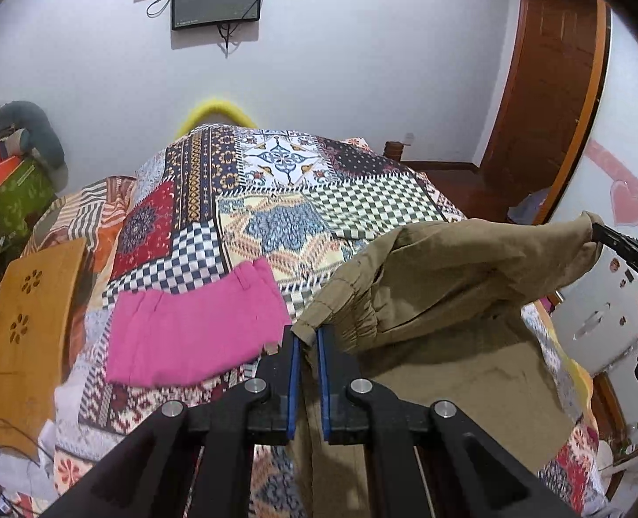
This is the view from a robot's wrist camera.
Operator: Do you think the spot at pixel 165,314 or the spot at pixel 204,85 is closer to the camera?
Robot: The spot at pixel 165,314
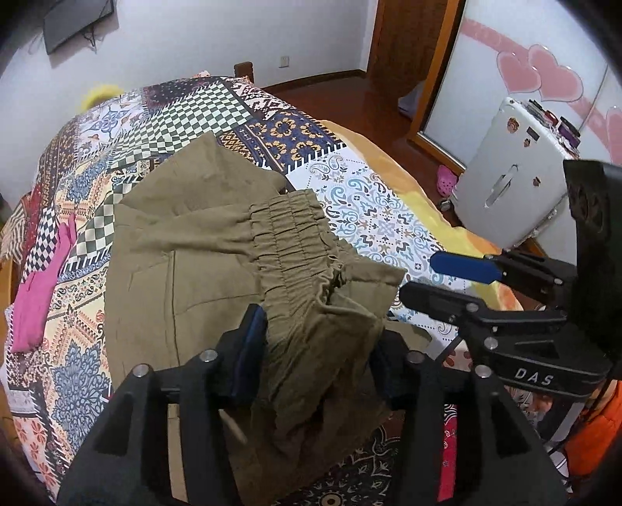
Operator: Do you think the spot at pixel 326,51 or the spot at pixel 462,79 is closer to the camera?
Robot: The spot at pixel 462,79
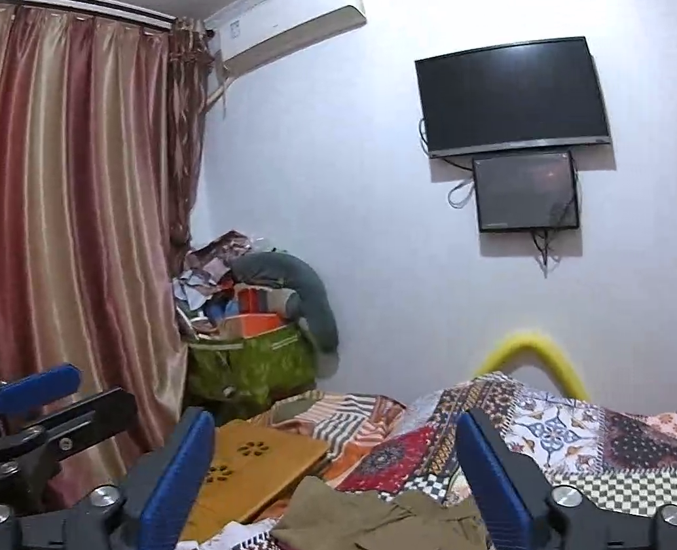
Operator: Do you think the spot at pixel 635,507 or the spot at pixel 120,467 is closer to the camera?
Robot: The spot at pixel 635,507
